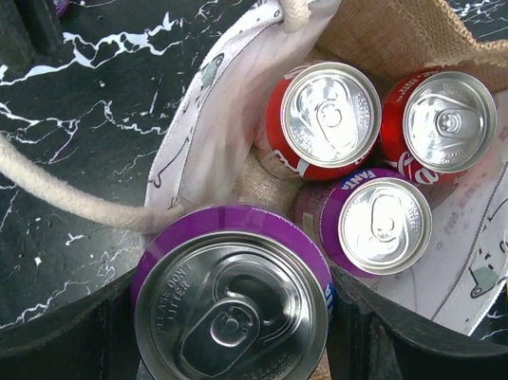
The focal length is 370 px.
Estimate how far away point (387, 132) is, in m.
0.210
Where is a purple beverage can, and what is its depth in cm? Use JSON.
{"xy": [234, 291], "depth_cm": 10.5}
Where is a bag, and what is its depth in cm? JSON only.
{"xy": [389, 38], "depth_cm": 20.6}
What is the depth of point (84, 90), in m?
0.290
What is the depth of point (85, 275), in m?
0.306
